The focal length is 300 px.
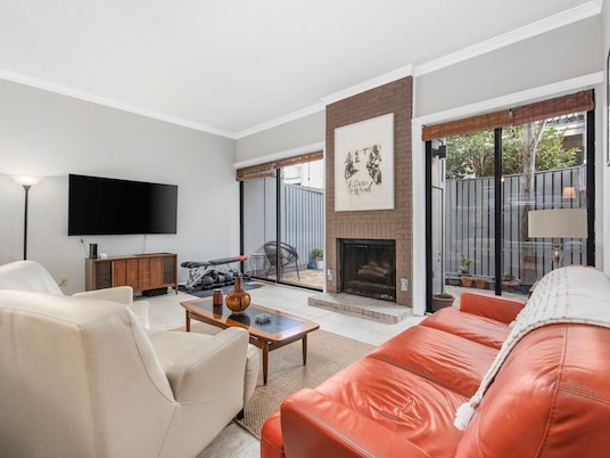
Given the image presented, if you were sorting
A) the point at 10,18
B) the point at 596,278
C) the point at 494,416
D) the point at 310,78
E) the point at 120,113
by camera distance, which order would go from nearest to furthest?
the point at 494,416, the point at 596,278, the point at 10,18, the point at 310,78, the point at 120,113

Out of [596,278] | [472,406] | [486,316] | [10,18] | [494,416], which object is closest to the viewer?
[494,416]

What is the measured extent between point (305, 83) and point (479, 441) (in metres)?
4.09

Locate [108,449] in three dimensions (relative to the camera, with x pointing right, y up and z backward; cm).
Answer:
(-60, -68, -93)

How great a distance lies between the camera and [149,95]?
425cm

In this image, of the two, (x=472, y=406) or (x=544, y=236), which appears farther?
(x=544, y=236)

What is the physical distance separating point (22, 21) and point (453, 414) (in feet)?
14.1

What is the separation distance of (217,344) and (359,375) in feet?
2.14

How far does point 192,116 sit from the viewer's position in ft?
16.8

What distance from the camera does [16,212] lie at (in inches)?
147

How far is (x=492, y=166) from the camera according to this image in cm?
334

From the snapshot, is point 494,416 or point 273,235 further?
point 273,235

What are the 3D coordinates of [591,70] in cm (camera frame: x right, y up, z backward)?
(245, 136, -262)

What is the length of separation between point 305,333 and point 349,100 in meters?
3.26

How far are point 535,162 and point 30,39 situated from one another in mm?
5159

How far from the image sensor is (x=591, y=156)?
8.94 ft

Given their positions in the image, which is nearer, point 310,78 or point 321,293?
point 310,78

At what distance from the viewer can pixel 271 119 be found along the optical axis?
5.23 meters

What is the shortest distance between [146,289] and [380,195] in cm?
363

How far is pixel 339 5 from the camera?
254 centimetres

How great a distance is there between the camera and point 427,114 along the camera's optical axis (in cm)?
354

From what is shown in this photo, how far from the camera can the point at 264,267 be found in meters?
6.08

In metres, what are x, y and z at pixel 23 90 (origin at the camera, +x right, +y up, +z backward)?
(-3.51, 1.72, -3.77)
